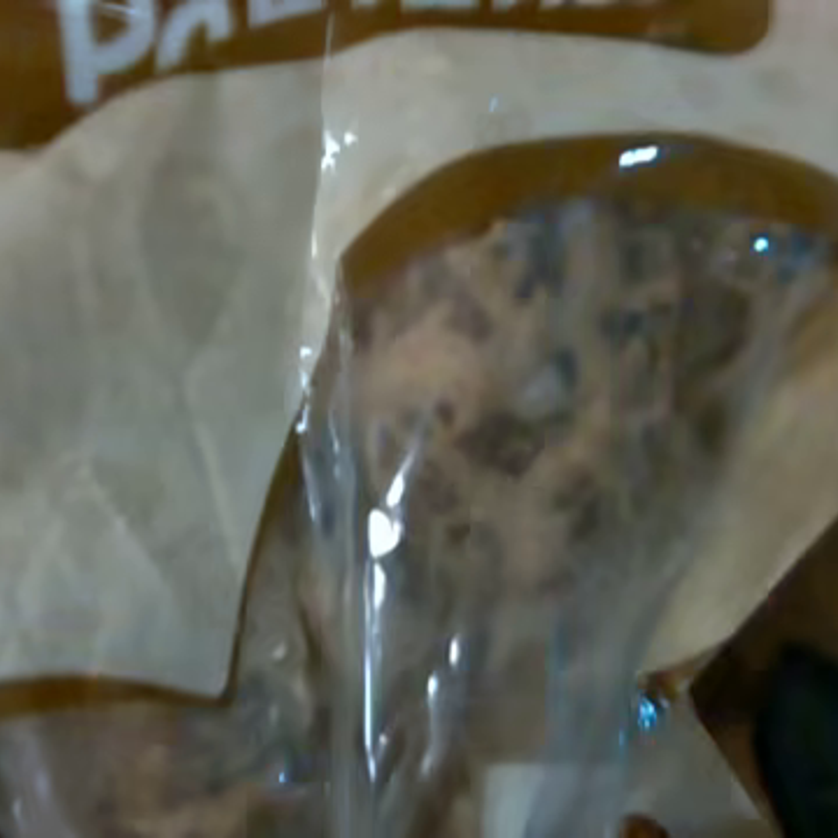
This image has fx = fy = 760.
Q1. The beige snack wrapper @ (1, 294), left of the hand or right of it? Reply in plain English.
A1. Measured against the claw, the beige snack wrapper @ (1, 294) lies left.

Q2. Would the hand remain short of the beige snack wrapper @ (1, 294) following a 2 centimeters forward move along its axis?
A2. yes

